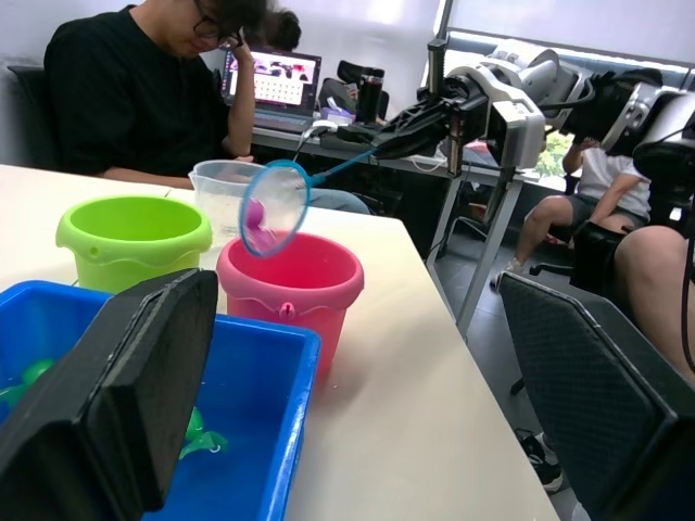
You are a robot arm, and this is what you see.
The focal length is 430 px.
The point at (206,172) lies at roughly 56.2 cm from the camera.
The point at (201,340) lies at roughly 8.7 cm from the camera.
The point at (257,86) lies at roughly 144.6 cm from the camera.
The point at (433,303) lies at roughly 49.9 cm from the camera.
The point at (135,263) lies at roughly 32.2 cm from the camera.
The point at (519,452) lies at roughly 31.7 cm from the camera.
